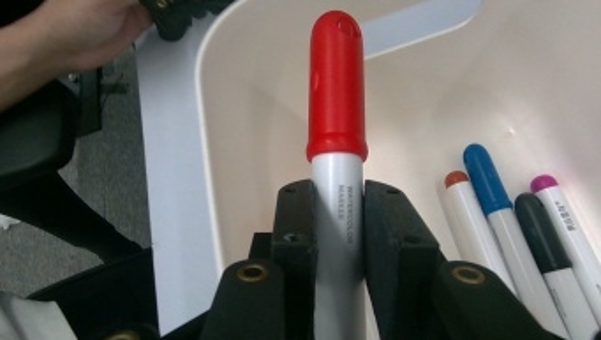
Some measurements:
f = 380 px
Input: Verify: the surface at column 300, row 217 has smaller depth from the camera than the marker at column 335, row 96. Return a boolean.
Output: true
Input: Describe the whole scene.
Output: A black two-jawed gripper holds a white marker with a red cap upright over a smooth, whitish bin. More white-bodied markers with differently coloured caps lie together on the right. At the left edge, part of a person's arm and a dark chair are visible above a grey floor.
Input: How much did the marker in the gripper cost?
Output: Can't tell from the photo.
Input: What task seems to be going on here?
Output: A black gripper seems to be picking up or placing a marker at a white bin.
